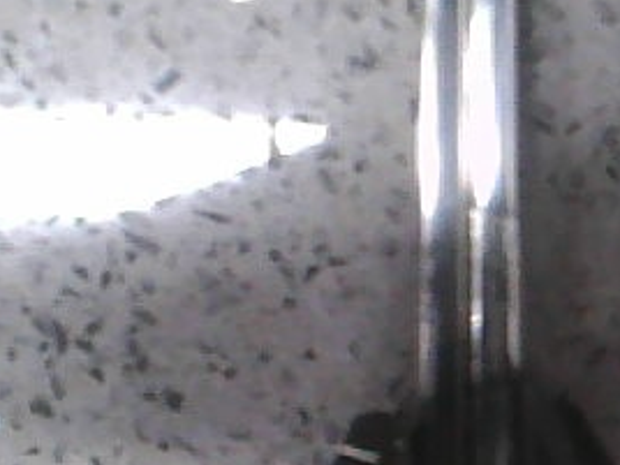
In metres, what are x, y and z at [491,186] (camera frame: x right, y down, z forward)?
(0.018, -0.005, 0.113)

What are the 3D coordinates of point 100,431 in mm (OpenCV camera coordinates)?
(-23, 22, 130)

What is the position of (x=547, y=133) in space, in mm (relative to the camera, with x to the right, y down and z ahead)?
(24, -10, 113)

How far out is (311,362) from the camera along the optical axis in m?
0.124

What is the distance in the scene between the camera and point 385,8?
4.38 inches

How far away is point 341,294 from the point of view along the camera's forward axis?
0.398ft

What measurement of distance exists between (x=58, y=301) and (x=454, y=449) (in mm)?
45

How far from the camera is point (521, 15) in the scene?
0.110 metres

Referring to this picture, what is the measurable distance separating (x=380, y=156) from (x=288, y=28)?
0.016 metres

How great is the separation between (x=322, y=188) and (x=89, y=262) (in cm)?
2.6

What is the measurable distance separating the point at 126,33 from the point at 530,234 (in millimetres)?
45

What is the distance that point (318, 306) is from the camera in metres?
0.122

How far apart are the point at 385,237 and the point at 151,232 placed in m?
0.024

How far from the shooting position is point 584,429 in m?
0.108

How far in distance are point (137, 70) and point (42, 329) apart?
0.030 metres

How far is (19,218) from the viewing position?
123 millimetres

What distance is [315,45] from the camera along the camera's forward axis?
0.113 meters

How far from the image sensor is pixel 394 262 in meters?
0.118
